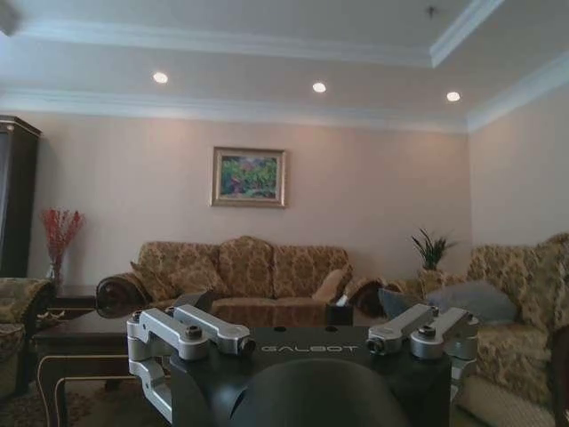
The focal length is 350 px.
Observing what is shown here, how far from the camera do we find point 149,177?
3.608 metres

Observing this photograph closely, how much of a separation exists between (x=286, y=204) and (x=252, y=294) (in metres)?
1.035

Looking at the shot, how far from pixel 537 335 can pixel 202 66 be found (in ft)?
10.098

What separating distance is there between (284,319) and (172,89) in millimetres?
2705

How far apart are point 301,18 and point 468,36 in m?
1.246

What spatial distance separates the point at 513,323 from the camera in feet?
6.775

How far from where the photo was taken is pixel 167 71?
3155 mm

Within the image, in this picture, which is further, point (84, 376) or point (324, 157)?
point (324, 157)

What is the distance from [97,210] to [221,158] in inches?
53.91

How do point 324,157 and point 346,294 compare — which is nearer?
point 346,294

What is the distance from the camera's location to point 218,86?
3.436 meters

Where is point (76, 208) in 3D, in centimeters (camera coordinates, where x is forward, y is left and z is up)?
(349.6, 205.6, 7.9)

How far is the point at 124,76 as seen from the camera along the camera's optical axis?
10.645 ft

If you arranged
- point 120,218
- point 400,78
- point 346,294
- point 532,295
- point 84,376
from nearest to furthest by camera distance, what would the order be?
point 84,376 → point 532,295 → point 346,294 → point 400,78 → point 120,218

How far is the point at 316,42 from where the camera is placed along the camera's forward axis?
9.427 feet

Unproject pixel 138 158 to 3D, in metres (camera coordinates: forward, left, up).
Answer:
(3.615, 1.478, 0.602)

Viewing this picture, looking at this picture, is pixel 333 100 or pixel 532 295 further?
pixel 333 100

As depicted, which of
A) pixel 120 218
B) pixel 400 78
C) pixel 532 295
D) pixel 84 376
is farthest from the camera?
pixel 120 218

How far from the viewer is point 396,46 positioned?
9.612ft

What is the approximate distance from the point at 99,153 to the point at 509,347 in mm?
3755

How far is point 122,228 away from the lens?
138.86 inches

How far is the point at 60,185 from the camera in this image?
349.9 centimetres

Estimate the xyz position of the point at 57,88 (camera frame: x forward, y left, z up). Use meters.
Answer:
(3.517, 2.275, 1.309)
